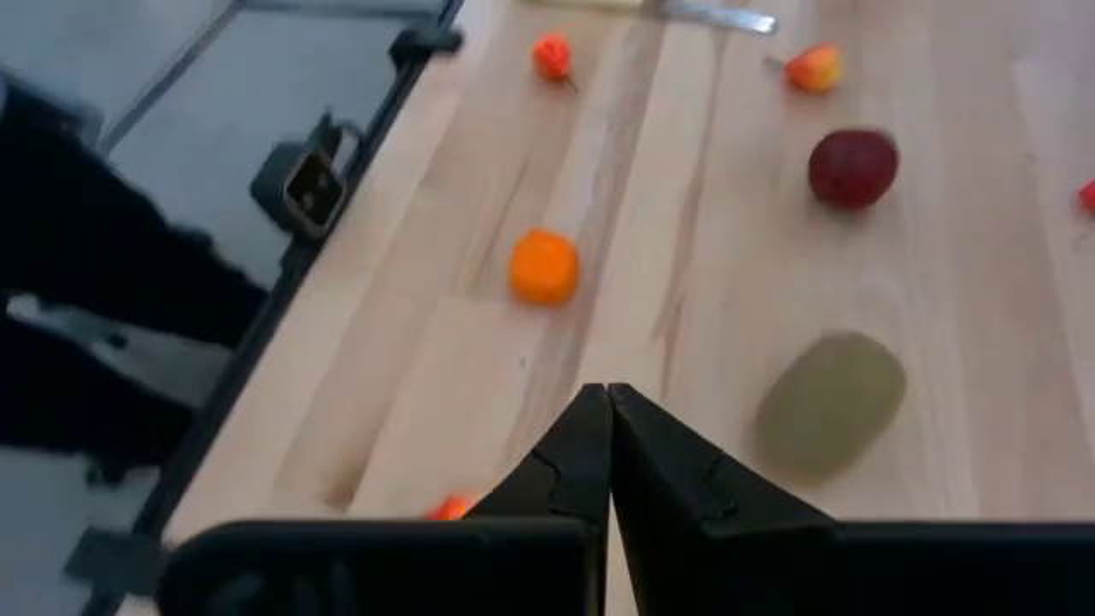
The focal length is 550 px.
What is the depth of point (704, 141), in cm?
37.0
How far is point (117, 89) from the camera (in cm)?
197.0
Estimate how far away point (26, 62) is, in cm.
212.5
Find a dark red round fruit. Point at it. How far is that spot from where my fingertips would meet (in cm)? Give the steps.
Where the fingertips would meet: pixel (603, 405), depth ≈ 10.9 cm
Dark red round fruit: pixel (852, 159), depth ≈ 30.0 cm
Ahead = object depth − fingertip depth = 30.0 − 10.9 = 19.1 cm
Right of the fingertips ≈ 15.5 cm
Down from the fingertips ≈ -10.1 cm
Total distance = √(ahead² + right² + down²) = √(19.1² + 15.5² + (-10.1)²) = 26.6 cm
